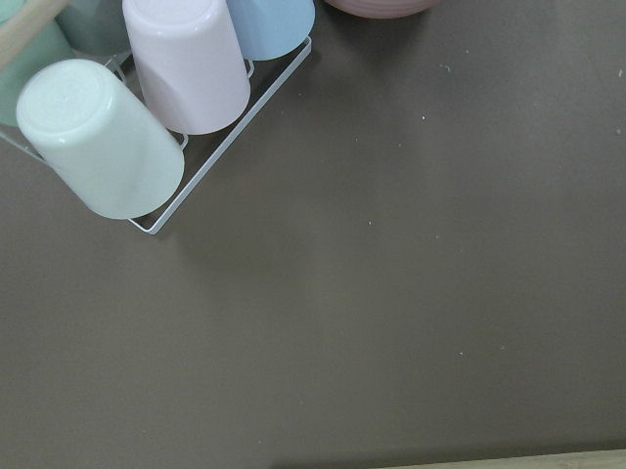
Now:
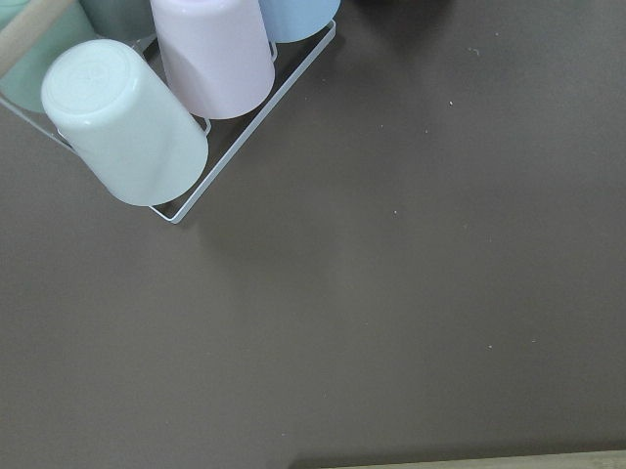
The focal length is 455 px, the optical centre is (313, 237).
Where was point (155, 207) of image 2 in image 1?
[132, 219]
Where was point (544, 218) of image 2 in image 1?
[512, 229]
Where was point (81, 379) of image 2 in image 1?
[58, 391]
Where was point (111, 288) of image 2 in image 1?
[88, 300]
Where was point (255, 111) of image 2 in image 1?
[231, 126]
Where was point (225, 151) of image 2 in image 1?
[201, 164]
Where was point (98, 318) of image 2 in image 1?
[75, 329]
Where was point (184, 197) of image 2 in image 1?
[161, 210]
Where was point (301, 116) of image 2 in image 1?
[278, 130]
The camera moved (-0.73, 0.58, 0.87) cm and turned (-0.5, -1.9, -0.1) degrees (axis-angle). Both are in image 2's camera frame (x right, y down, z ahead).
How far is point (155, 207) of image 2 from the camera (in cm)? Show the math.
Match in image 1: (132, 219)
Lens distortion: small
Without the rotation = (132, 219) rotated by (0.5, 1.9, 0.1) degrees = (149, 215)
Disparity in y = 215 − 207 = 8 px, too small to triangulate
Depth ≈ 38.8 cm
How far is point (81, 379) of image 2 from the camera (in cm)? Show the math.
Match in image 1: (58, 391)
Lens distortion: small
Without the rotation = (58, 391) rotated by (0.5, 1.9, 0.1) degrees = (78, 383)
Disparity in y = 383 − 379 = 4 px, too small to triangulate
Depth ≈ 37.2 cm
